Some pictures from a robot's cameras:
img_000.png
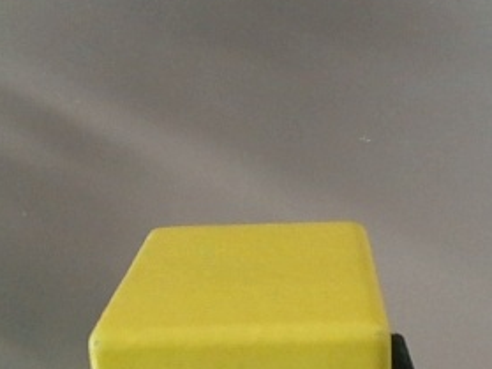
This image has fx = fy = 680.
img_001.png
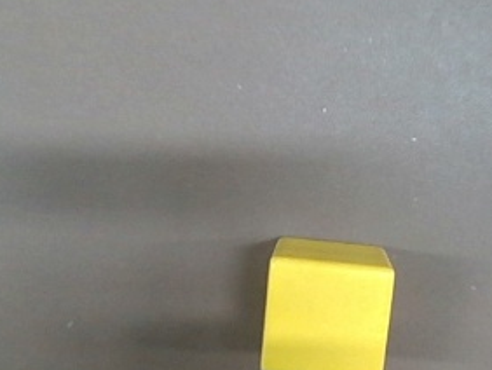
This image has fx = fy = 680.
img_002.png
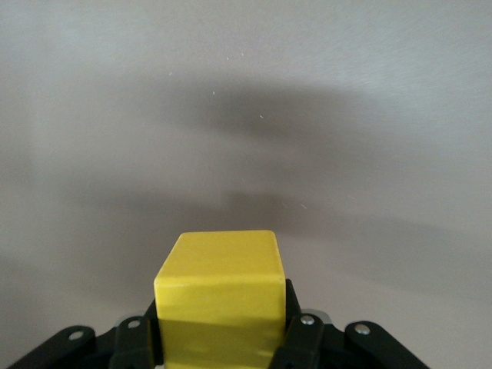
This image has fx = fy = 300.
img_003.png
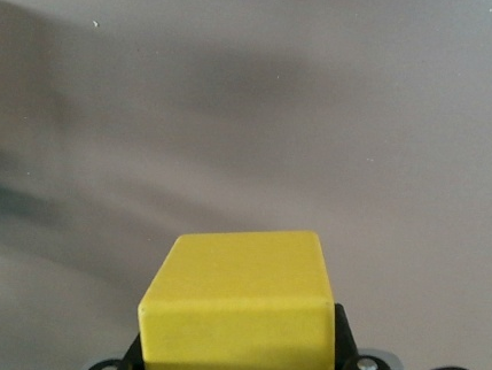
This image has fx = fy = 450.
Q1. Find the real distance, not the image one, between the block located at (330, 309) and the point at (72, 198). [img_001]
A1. Roughly 137 mm.

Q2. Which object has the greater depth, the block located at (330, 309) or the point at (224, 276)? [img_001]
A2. The point at (224, 276).

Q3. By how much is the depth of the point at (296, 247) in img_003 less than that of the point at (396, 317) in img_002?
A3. 116 mm.

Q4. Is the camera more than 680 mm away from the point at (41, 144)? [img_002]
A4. Nope.

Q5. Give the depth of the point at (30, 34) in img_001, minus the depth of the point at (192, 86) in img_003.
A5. -132 mm.

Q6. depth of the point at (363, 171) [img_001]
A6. Roughly 309 mm.

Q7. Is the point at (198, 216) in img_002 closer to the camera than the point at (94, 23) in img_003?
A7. Yep.

